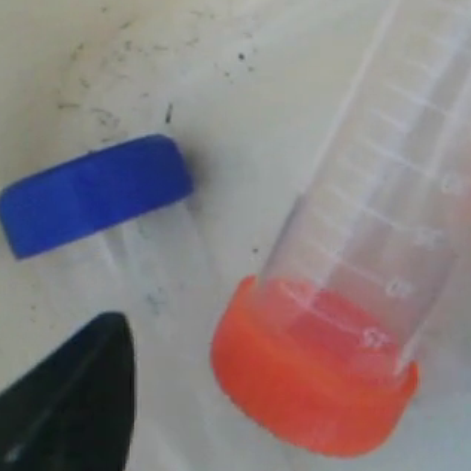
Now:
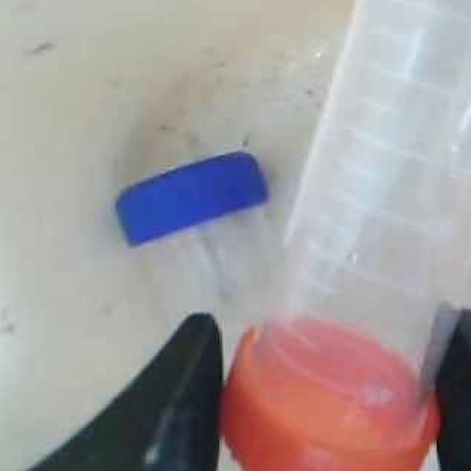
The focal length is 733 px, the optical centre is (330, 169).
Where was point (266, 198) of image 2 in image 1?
[191, 189]
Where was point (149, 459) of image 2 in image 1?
on the gripper
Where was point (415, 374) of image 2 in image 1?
moved
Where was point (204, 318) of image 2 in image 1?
on the gripper
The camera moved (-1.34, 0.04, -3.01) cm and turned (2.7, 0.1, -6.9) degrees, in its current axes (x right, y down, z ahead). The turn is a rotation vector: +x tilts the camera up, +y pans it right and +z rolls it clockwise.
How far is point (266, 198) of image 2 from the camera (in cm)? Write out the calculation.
In image 1: (191, 189)
Lens distortion: small
With the camera's turn undone = (191, 189) rotated by (-2.7, -0.1, 6.9) degrees = (186, 207)
Disparity in x = 186 - 266 = -80 px
Pixels from centre = 186 - 330 = -144 px
Depth = (focal length * move right - pixels from centre * move ahead) / disparity = (733 * (-1.34) - (-144) * (-3.01)) / (-80) = (-982.22 - 433.44) / (-80) = -1415.66 / (-80) = 17.7 cm
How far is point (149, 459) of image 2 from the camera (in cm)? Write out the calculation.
In image 1: it moves with the camera, so can't triangulate
Depth: about 7.6 cm
